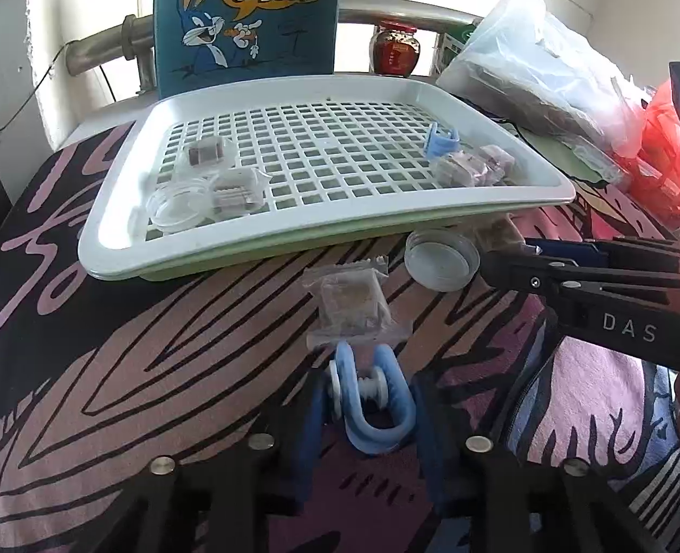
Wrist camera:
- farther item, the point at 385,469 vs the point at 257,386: point at 257,386
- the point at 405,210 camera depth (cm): 15
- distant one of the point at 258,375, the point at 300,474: point at 258,375
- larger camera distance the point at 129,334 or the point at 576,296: point at 129,334
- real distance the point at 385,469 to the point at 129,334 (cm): 13
